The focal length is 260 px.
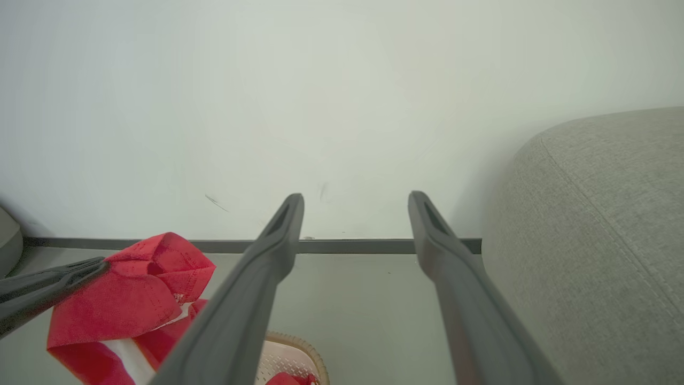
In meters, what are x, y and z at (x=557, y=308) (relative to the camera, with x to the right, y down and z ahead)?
(0.179, 0.099, 0.214)

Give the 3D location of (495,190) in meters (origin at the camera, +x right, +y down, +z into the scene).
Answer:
(0.214, -0.001, 0.369)

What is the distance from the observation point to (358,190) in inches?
19.45

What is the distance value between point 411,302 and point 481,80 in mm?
400

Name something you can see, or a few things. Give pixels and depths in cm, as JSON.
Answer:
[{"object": "seat", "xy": [598, 225], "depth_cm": 19.5}, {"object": "lifted clothing", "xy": [127, 288], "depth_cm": 22.0}]

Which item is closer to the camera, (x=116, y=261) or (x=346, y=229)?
(x=116, y=261)

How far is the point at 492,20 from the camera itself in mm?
296

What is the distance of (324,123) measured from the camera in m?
0.415

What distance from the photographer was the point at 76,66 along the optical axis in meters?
0.412

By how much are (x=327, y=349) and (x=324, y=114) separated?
40.7 cm

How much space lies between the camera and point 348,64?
0.353 m

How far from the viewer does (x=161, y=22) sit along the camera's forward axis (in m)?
0.352

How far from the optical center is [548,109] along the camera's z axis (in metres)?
0.348

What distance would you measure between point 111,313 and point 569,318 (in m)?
0.370

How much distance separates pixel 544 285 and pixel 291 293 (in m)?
0.466

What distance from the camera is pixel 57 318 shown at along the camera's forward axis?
0.181m

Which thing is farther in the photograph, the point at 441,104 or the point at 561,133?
the point at 441,104

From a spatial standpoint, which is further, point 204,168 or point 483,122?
point 204,168
